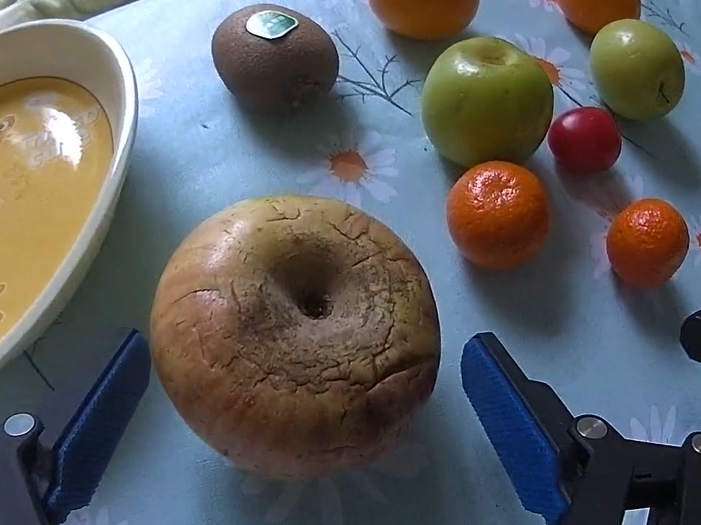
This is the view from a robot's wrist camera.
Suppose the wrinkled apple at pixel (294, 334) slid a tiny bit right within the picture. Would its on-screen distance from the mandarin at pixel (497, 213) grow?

No.

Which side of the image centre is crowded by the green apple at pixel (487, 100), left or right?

Right.

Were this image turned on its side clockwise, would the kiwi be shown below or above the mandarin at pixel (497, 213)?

Above.

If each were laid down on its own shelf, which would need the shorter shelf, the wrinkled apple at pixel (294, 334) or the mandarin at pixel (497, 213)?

The mandarin.

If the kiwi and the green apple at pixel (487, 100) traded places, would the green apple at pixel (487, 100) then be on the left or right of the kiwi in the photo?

Left.

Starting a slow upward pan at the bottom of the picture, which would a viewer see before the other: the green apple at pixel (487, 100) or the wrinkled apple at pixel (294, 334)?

The wrinkled apple.

